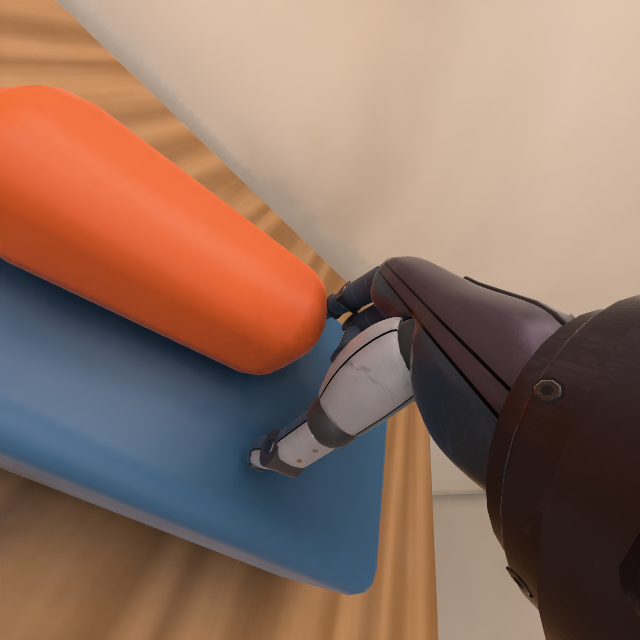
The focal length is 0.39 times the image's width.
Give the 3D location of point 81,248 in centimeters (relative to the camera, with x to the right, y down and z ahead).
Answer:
(-7.0, -2.1, 8.1)

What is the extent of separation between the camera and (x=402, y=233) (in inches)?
16.56

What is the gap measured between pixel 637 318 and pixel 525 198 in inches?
16.28

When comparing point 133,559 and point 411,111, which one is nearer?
point 133,559

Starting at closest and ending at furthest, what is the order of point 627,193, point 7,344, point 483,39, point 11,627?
1. point 7,344
2. point 11,627
3. point 483,39
4. point 627,193

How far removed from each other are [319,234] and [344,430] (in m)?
0.410

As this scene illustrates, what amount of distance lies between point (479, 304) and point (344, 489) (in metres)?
0.138

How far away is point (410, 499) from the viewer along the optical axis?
32.0 centimetres

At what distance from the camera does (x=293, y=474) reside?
105 millimetres

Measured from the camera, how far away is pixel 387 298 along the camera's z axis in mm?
96

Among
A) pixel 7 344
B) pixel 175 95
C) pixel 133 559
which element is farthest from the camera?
pixel 175 95

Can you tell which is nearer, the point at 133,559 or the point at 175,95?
the point at 133,559

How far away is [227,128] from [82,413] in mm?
416

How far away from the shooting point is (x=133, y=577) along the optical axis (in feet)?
0.489

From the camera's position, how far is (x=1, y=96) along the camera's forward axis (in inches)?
2.74

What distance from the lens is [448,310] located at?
2.64 inches

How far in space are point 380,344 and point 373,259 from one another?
16.03 inches

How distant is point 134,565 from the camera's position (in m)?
0.151

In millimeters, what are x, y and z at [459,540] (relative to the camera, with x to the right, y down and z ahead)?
(475, 751, 935)

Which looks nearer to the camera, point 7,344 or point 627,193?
point 7,344

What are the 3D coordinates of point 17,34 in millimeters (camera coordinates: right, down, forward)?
(-266, -251, 241)

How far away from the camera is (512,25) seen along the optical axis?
0.262 meters

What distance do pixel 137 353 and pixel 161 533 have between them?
0.409 ft
